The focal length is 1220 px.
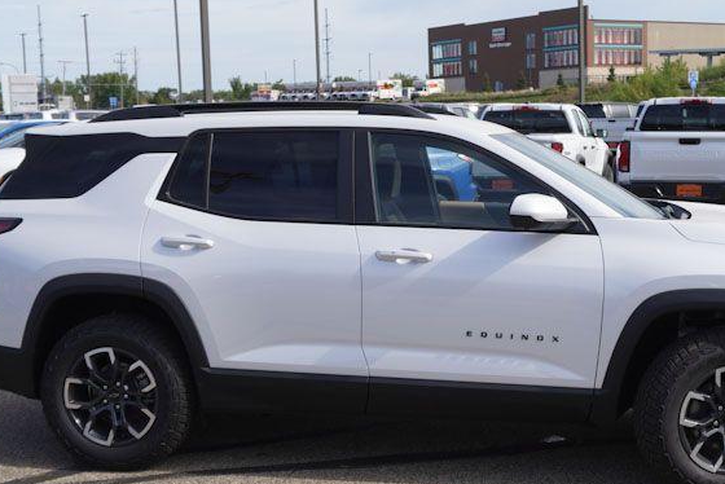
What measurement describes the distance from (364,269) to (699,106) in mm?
12431

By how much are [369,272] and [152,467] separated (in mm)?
1512

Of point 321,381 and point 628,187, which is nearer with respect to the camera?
point 321,381

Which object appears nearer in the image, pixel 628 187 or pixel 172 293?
pixel 172 293

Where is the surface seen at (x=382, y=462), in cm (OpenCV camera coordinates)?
(10, 109, 601)

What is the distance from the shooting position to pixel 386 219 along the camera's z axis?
5684 millimetres

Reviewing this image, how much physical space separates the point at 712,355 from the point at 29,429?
3.77 metres

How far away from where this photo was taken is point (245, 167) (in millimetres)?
5975

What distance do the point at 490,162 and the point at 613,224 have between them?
0.65 m

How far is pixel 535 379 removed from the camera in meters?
5.39

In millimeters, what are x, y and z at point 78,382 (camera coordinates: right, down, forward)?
(-1370, 680, 5954)

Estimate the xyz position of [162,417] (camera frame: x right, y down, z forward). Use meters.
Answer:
(-0.95, 0.83, 5.84)

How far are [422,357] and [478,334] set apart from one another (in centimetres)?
28

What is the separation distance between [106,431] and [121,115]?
64.9 inches

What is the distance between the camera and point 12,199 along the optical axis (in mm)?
6278

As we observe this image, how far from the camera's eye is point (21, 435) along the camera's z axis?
671 centimetres

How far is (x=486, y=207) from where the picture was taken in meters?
5.59

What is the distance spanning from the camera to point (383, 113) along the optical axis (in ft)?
19.7

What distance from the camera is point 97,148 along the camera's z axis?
244 inches

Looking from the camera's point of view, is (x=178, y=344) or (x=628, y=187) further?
(x=628, y=187)

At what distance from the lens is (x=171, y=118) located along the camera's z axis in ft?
20.4
